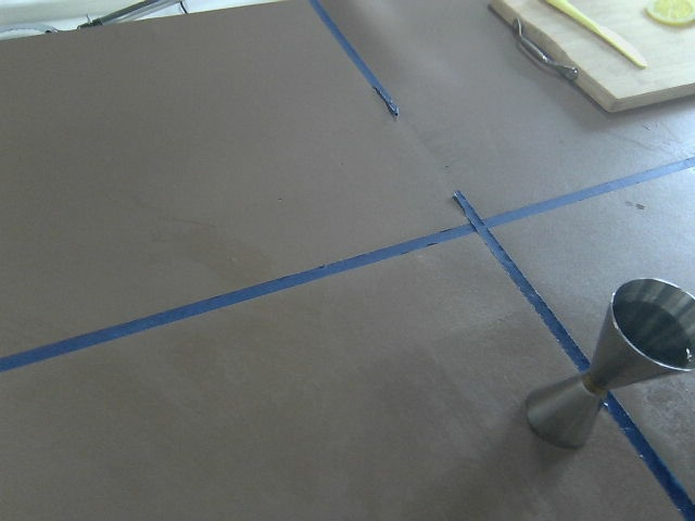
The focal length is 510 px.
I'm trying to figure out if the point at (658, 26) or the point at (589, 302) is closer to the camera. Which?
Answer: The point at (589, 302)
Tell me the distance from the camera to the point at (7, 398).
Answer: 30.0cm
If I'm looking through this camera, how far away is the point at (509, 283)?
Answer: 37.6cm
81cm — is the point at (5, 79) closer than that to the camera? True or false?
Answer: True
